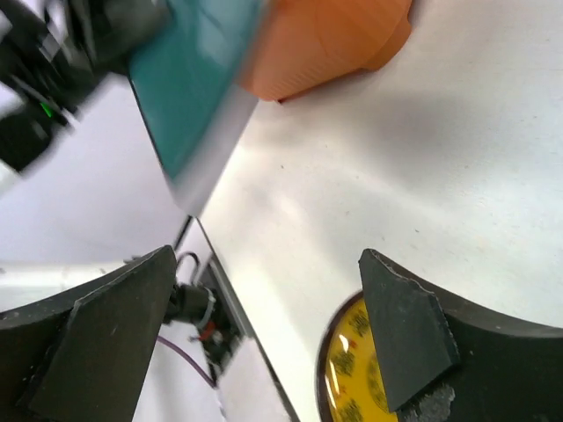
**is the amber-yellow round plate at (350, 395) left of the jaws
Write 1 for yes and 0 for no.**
0

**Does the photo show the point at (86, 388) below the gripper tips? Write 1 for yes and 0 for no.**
1

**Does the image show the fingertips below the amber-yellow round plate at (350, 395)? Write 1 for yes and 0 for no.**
0

